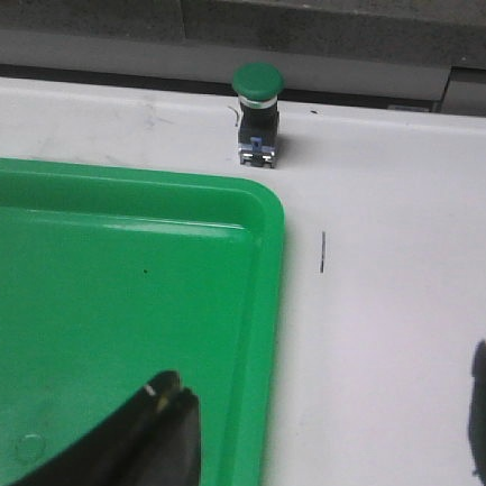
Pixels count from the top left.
the green button at (x=257, y=81) left-right offset from the fingertips (inches) ... 2.0 to the left
the green button at (x=257, y=81) approach depth from the jaw tips (inches) ... 12.8
fingers-to-green button at (x=257, y=81) vertical offset, gripper frame (inches) ... 1.9 up
